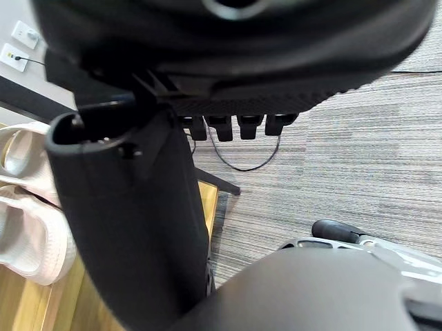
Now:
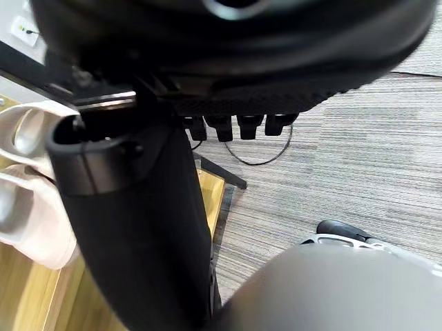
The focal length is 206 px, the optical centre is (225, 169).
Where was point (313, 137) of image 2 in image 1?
[300, 140]
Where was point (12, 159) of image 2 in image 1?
[2, 180]
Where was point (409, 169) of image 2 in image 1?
[396, 164]
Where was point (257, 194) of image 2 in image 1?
[251, 199]
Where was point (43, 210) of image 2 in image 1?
[33, 227]
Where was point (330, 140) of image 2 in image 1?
[317, 141]
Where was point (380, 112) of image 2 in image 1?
[362, 110]
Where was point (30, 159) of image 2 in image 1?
[19, 179]
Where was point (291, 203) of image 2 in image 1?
[284, 206]
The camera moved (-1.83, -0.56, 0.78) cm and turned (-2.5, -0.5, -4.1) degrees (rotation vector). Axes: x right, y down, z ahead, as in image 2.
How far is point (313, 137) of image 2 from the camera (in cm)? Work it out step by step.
In image 1: (300, 140)
Lens distortion: small
Corrected for the turn = (300, 140) rotated by (2.5, 0.5, 4.1) degrees = (305, 136)
Parallax in x = 305 − 313 = -8 px, too small to triangulate
Depth ≈ 60.8 cm
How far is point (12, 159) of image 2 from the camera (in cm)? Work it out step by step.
In image 1: (2, 180)
Lens distortion: too large to triangulate
Depth ≈ 26.2 cm
